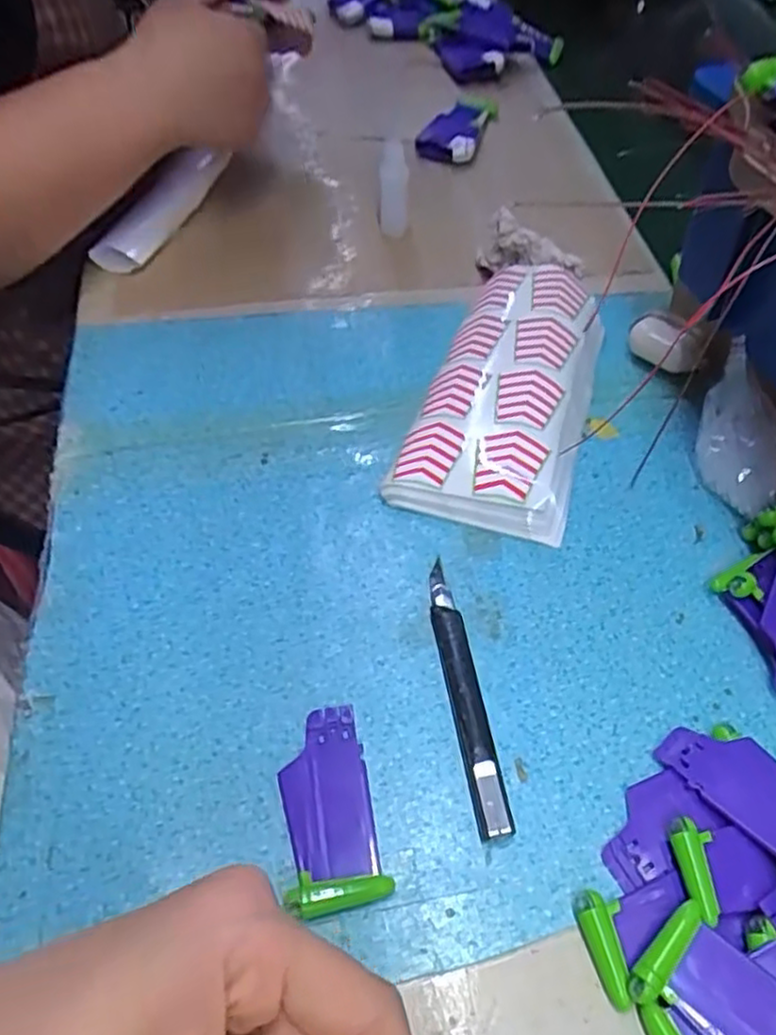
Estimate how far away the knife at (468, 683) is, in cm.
35.2
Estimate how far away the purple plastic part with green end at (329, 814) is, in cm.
31.6
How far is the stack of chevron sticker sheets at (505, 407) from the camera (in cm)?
46.2
